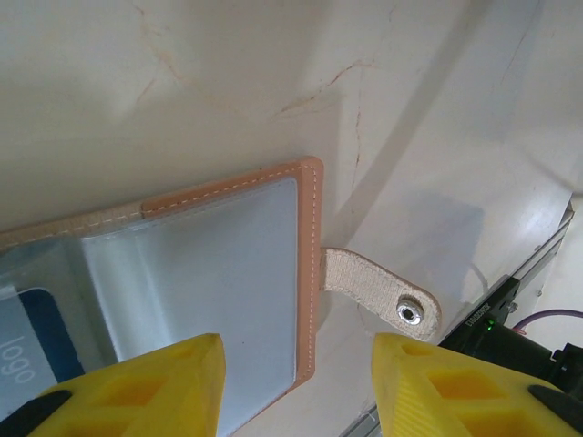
Q: Could you estimate how far the sleeved credit card at x=41, y=329 is from the fingertips of the gripper? Report lengths in mm. A rough figure will do. Digits only.
A: 58
Q: Along the approach vector, what's the offset from the TCP to the card holder at x=229, y=264? Report lengths in mm. A rough figure will do. Digits only.
A: 20
Q: Is the card holder at x=229, y=264 on the left or right of the gripper as seen in the photo?
A: left
